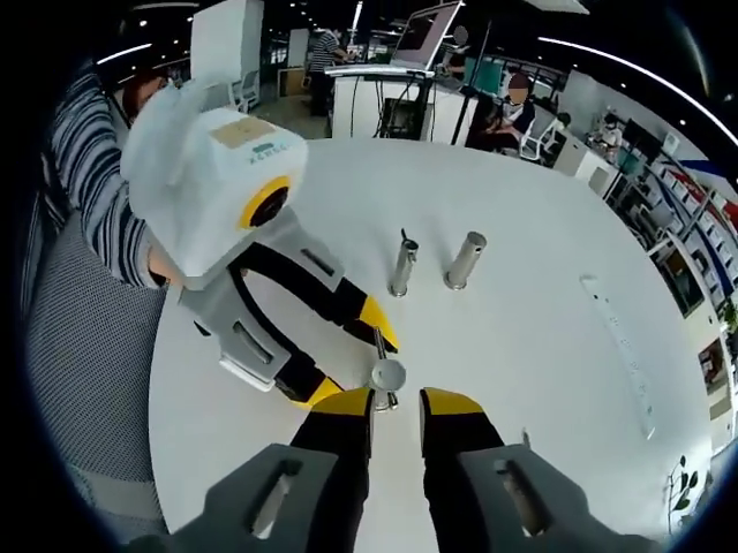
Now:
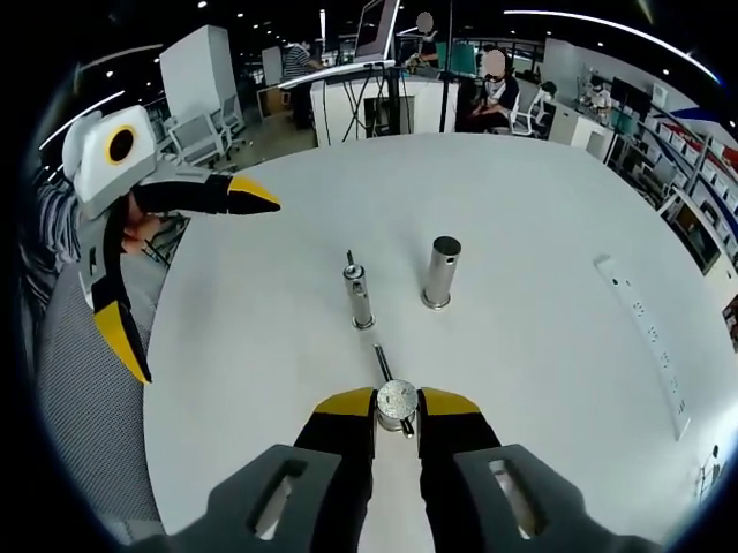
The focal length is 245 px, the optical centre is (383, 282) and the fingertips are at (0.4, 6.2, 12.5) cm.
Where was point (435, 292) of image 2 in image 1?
[457, 275]
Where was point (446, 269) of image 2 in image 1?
[472, 256]
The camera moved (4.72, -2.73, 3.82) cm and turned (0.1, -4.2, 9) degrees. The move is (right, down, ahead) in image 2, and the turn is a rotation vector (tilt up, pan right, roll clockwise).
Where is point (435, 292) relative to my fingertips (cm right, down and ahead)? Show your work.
Same point in image 1: (457, 275)
Lens distortion: small
Corrected for the turn = (457, 275) rotated by (-0.1, 4.2, -9) degrees = (475, 262)
Shift in x = 475 - 435 = 40 px
Pixels from centre = 475 - 383 = 92 px
Depth = (focal length * move right - pixels from centre * move ahead) / shift = (245 * 4.72 - 92 * 3.82) / 40 = (1156.4 - 351.44) / 40 = 804.96 / 40 = 20.1 cm
Right of the camera = (x - centre x) * depth / focal length = (435 - 383) * 20.1 / 245 = 4.3 cm
Down from the camera = (y - centre y) * depth / focal length = (292 - 282) * 20.1 / 245 = 0.8 cm
From the fingertips = (right, down, depth) - fingertips = (4.3, 0.8, 20.1) - (0.4, 6.2, 12.5) = (3.9, -5.4, 7.6) cm
Would closing now pinch that exact spot? no
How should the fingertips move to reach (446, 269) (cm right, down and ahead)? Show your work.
Same point in image 1: (472, 256)
Lens distortion: too large to triangulate
Estimated depth ≈ 16.9 cm
Right of the camera = (x - centre x) * depth / focal length = (446 - 383) * 16.9 / 245 = 4.3 cm
Down from the camera = (y - centre y) * depth / focal length = (269 - 282) * 16.9 / 245 = -0.9 cm
From the fingertips = (right, down, depth) - fingertips = (4.3, -0.9, 16.9) - (0.4, 6.2, 12.5) = (3.9, -7.1, 4.4) cm
Would closing now pinch that exact spot? no
